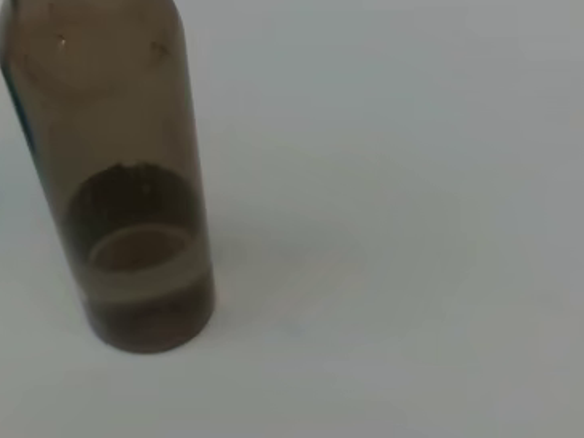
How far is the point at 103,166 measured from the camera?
33.6 cm

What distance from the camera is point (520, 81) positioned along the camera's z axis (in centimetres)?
54.9

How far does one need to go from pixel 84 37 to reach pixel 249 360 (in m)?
0.183

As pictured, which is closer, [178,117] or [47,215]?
[178,117]

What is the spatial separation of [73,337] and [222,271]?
0.247 ft

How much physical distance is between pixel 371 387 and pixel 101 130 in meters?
0.173

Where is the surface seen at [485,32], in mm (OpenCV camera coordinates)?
(113, -109, 575)

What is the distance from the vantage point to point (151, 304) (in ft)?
1.317

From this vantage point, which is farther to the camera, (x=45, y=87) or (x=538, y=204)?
(x=538, y=204)

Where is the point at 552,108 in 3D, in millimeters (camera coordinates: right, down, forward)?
(141, -60, 535)

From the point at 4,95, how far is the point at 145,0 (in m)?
0.255

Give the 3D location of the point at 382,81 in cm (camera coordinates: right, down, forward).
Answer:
(5.1, -7.7, 54.8)

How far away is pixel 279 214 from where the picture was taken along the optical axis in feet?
1.591

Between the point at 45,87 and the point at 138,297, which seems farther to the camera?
the point at 138,297

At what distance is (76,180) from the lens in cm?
34.1

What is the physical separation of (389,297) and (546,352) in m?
0.073

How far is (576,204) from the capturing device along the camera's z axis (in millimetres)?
492

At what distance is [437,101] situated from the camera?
537 millimetres

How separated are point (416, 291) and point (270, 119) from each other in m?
0.132

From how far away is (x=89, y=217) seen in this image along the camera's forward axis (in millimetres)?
356

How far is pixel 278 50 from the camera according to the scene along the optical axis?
0.563 m
